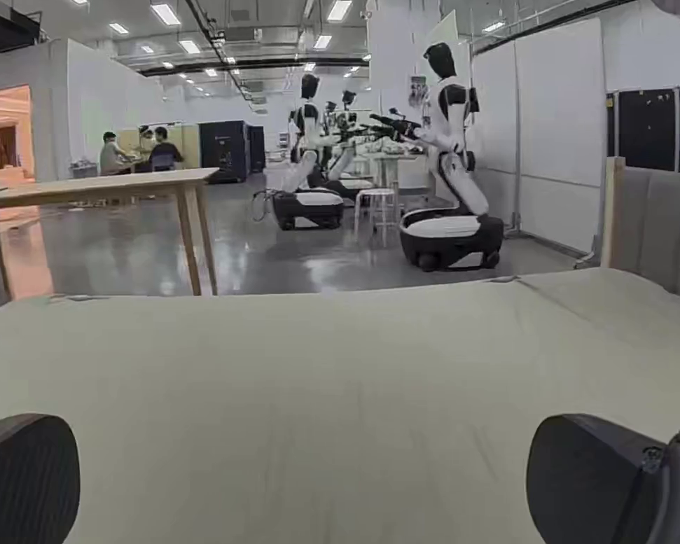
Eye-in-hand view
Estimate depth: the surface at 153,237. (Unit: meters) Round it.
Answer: 4.0 m from the camera.
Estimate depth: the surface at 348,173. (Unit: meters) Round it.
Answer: 5.3 m from the camera.
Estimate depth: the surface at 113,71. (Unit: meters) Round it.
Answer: 6.5 m from the camera.
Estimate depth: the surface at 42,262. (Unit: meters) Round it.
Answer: 3.2 m from the camera.
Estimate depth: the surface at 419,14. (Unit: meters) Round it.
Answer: 5.2 m from the camera.
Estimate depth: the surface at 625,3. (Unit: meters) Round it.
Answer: 5.1 m from the camera.
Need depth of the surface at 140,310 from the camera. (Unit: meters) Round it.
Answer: It's about 1.0 m away.
